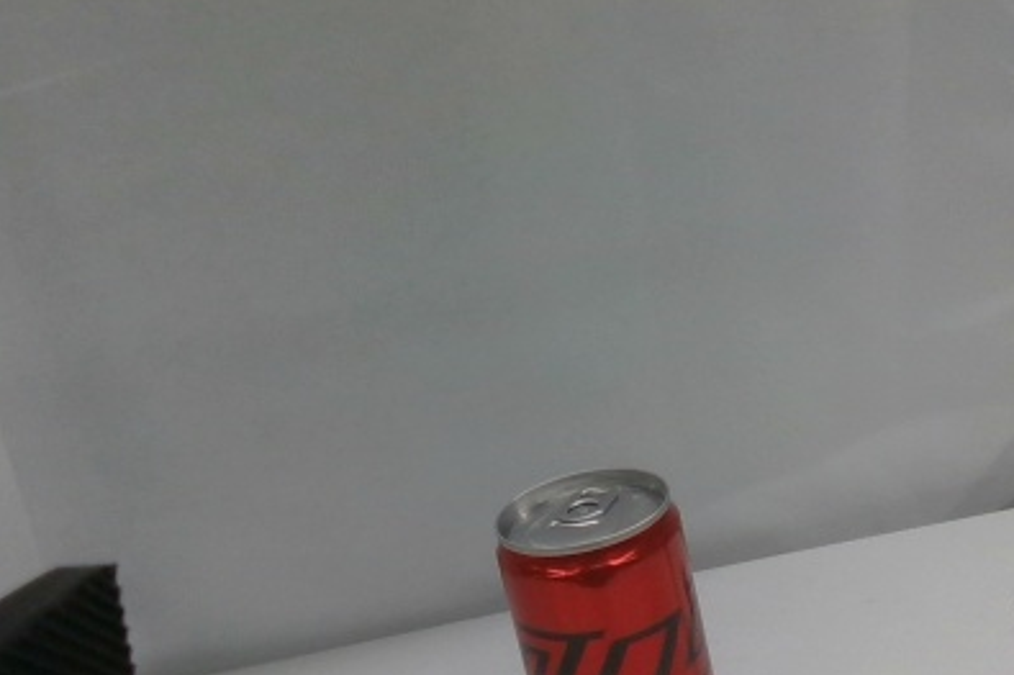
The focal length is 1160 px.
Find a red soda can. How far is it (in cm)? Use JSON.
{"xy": [612, 624], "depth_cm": 30.5}
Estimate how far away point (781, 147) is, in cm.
56.9
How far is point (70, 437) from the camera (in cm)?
58.4
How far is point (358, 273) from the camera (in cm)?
56.9
